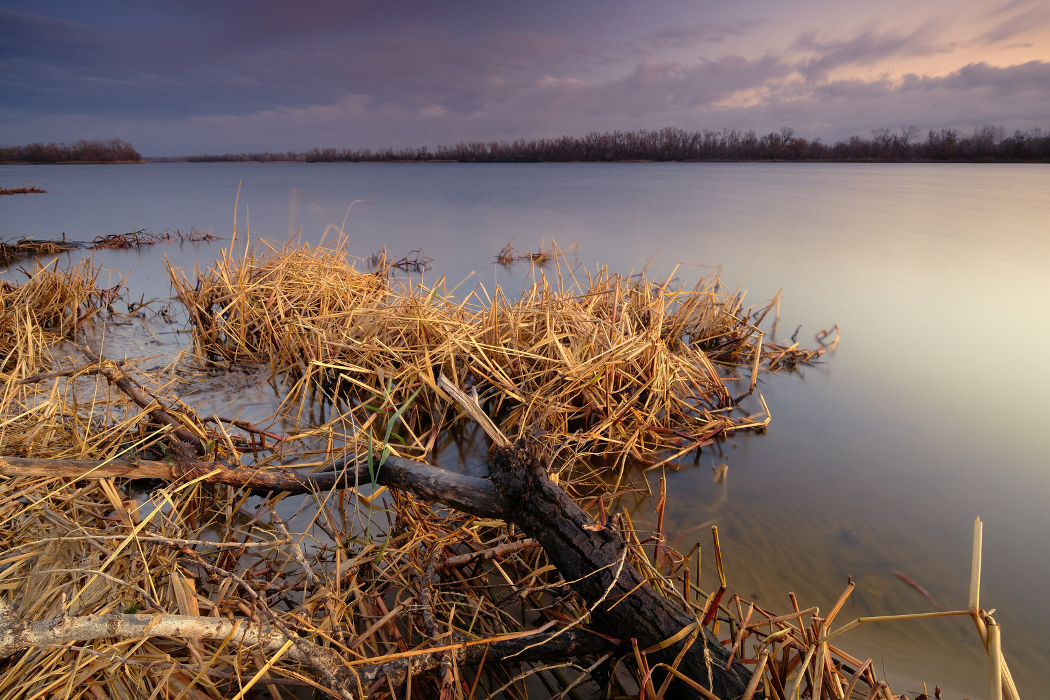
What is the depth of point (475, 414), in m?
1.225
